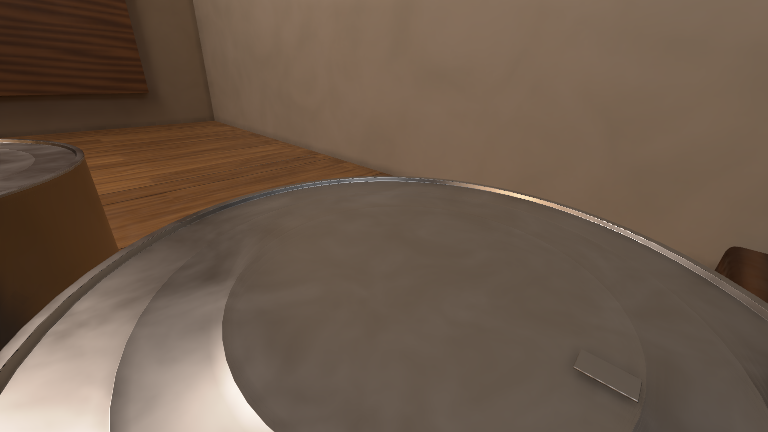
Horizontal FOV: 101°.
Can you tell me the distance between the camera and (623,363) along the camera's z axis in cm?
14.6

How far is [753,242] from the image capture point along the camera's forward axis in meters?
0.796

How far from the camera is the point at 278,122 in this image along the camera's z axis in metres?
2.131

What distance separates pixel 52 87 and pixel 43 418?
289.0 cm

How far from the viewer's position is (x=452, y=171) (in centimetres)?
132.7

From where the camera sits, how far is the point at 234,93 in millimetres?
2436

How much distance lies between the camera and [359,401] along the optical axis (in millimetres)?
125

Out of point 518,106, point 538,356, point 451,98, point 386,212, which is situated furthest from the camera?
point 451,98

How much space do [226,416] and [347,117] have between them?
1.661 m

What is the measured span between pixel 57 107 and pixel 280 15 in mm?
1670

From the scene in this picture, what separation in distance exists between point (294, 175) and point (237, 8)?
1.399 metres

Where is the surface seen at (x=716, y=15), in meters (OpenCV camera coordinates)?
(0.770, -0.465, 0.731)

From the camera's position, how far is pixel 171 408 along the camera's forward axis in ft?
0.392

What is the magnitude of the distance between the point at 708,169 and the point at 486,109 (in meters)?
0.634

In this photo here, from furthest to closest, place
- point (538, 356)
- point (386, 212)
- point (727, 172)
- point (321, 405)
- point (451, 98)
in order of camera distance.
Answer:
point (451, 98) > point (727, 172) > point (386, 212) > point (538, 356) > point (321, 405)

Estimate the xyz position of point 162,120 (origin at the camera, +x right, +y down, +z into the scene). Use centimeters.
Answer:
(-179.0, -77.2, 255.0)

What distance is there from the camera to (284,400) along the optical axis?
124mm

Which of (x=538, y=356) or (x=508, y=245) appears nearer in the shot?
(x=538, y=356)

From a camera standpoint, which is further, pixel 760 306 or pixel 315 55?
pixel 315 55

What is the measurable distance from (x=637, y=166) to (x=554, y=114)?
27.9cm

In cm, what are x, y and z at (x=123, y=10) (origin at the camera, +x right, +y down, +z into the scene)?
(-176.7, -139.4, 214.1)

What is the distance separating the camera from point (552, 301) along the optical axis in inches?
7.26

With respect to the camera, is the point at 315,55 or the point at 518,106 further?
the point at 315,55
